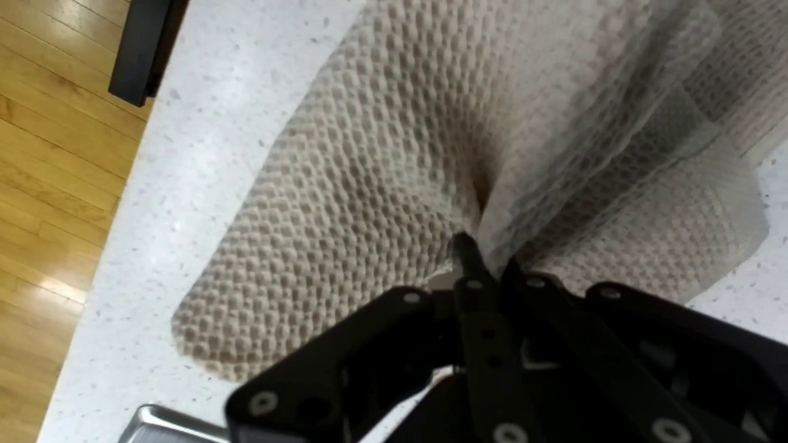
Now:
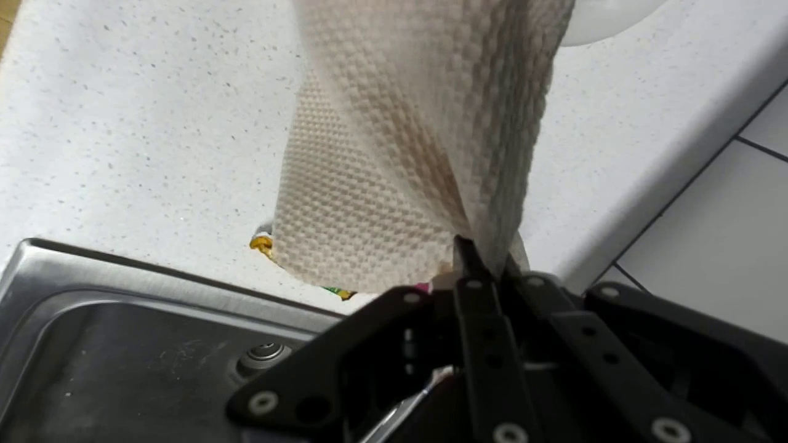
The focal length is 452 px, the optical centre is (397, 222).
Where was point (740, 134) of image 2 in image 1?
out of view
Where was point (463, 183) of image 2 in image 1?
moved
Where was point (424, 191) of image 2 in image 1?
moved
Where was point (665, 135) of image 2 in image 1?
out of view
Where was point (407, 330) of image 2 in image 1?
on the gripper
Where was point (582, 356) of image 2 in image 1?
on the gripper
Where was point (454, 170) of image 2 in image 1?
moved
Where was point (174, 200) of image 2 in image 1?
hidden
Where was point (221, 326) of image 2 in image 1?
out of view
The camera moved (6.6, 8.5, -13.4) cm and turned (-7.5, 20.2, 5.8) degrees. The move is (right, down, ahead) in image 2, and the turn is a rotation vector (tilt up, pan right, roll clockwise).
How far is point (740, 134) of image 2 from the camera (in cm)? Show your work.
In image 1: out of view, so can't triangulate
Depth ≈ 51.2 cm
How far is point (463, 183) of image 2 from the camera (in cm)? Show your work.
In image 1: it moved, so can't triangulate
Depth ≈ 13.7 cm
